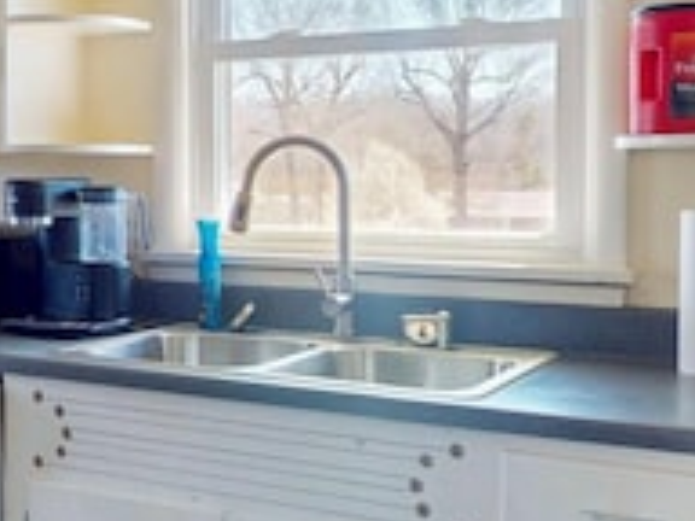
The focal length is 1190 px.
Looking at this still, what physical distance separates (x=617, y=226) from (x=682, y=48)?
394 mm

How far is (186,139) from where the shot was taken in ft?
9.01

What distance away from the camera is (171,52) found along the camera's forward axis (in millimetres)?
2719

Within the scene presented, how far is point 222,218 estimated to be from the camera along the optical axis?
2756 millimetres

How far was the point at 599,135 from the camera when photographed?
240cm

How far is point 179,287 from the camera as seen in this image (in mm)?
2720

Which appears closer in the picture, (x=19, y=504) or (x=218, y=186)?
(x=19, y=504)

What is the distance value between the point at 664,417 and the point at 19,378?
3.66ft

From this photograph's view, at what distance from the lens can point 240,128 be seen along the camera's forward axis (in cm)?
275

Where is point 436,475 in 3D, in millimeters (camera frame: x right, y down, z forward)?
(124, 324, 1871)

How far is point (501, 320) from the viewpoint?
2.44 metres

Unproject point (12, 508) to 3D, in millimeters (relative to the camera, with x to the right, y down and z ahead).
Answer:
(-634, 469, 2193)

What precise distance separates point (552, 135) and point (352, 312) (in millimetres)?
536

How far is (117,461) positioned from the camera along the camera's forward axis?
2.10 m

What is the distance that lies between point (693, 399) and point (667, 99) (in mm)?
520

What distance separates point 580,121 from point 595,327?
41 centimetres

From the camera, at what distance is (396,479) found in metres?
1.89

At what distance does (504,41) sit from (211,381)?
3.24ft

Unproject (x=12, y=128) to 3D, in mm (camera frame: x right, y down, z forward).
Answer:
(-749, -295, 2566)
